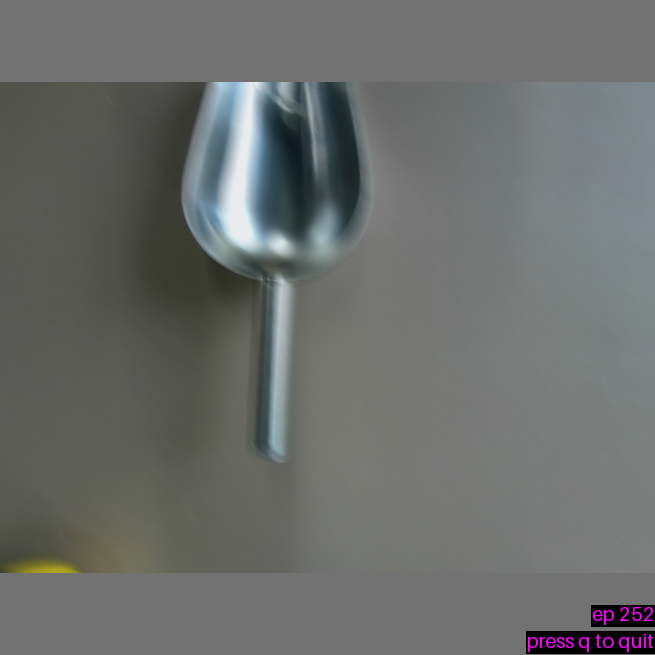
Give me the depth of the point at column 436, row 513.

12.4 inches.

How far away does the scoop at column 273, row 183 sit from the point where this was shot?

10.5 inches.

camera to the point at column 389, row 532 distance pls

12.5 inches.

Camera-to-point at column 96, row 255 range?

12.3 inches.

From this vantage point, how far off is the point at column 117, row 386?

12.5 inches.

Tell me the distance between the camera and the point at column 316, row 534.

12.6 inches.

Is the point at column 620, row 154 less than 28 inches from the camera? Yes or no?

Yes.

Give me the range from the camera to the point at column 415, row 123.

11.6 inches.

